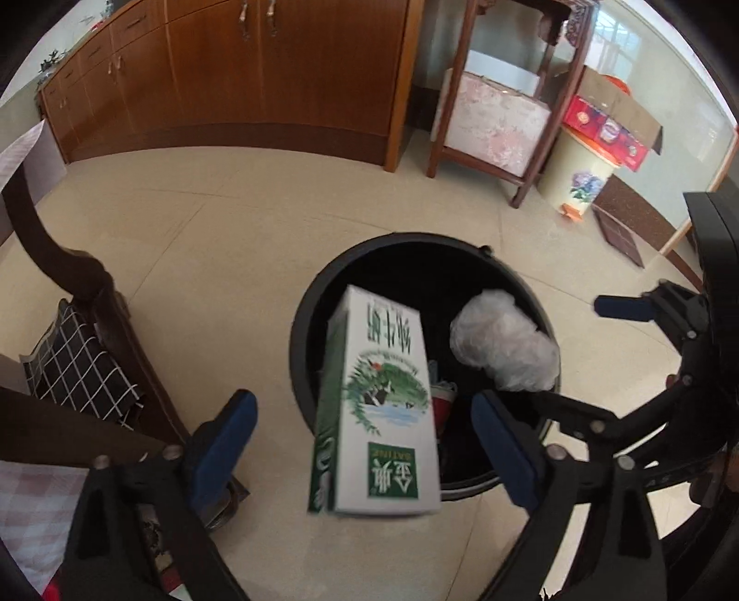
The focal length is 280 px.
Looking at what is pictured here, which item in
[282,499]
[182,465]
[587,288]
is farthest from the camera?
[587,288]

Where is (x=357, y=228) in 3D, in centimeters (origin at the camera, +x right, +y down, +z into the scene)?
(-0.8, -19.5, 61.5)

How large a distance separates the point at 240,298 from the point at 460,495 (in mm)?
484

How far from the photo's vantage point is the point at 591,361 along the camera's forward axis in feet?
1.621

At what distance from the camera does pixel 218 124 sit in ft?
2.337

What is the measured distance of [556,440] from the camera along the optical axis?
40.6 centimetres

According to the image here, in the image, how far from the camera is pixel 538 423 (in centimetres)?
18.9

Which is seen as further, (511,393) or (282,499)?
(282,499)

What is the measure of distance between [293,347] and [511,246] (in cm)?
64.6

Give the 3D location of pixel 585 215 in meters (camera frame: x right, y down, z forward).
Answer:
(0.887, -0.394, 0.802)

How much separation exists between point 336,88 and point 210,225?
48.2cm

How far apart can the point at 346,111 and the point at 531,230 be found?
0.620 metres

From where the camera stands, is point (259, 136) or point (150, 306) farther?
point (259, 136)

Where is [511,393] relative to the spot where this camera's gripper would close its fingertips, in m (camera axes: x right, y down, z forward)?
(0.164, 0.050, 0.138)

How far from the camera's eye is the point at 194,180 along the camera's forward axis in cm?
69.4

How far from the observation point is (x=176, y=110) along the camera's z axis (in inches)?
26.00

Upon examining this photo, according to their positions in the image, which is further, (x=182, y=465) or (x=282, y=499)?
(x=282, y=499)

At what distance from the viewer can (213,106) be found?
648mm

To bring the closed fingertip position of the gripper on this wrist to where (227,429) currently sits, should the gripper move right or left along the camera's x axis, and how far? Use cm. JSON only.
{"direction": "left", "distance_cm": 4.5}

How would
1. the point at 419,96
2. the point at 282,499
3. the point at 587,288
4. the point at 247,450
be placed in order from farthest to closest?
the point at 419,96
the point at 587,288
the point at 247,450
the point at 282,499

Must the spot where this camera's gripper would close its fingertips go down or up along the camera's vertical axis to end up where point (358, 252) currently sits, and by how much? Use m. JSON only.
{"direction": "up", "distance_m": 0.093}

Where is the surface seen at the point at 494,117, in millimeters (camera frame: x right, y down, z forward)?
(347, -515, 543)

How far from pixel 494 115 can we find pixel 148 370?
92.3 centimetres

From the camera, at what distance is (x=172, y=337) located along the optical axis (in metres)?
0.452

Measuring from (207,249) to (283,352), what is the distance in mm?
319

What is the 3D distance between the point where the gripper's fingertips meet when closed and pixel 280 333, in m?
0.374

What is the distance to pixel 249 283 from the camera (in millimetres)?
523
